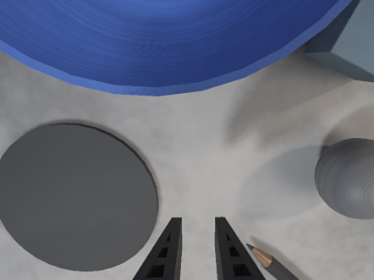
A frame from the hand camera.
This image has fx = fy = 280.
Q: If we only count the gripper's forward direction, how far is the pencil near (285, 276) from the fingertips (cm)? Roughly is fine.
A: 4 centimetres
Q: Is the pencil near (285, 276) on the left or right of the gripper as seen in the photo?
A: Right
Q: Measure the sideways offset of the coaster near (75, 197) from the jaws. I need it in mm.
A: Left: 69 millimetres
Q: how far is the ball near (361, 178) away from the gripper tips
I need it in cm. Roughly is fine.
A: 7 centimetres
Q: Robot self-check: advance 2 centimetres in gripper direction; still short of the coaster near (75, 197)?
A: Yes
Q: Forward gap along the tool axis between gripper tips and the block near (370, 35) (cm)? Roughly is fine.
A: 2 centimetres
